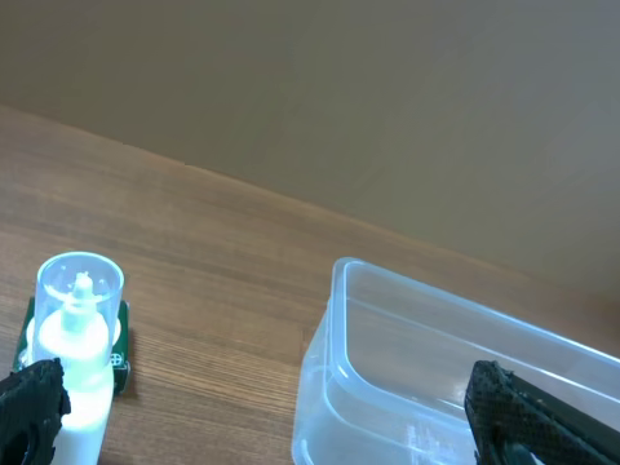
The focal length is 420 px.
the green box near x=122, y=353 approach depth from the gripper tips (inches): 5.3
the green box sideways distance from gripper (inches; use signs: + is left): 3.6
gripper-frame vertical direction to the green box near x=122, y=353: down
